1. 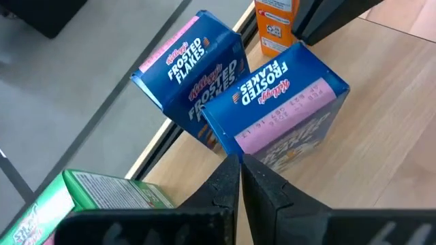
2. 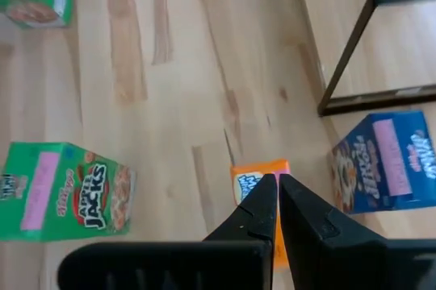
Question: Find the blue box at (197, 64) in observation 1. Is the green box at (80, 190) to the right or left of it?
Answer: Left.

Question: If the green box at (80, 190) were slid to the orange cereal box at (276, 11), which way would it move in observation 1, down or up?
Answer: Up.

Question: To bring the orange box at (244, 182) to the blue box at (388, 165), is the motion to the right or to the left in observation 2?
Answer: Right.

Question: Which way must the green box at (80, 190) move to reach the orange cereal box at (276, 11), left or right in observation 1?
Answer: Right.

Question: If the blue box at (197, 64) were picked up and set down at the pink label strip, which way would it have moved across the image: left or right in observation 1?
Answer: Right.

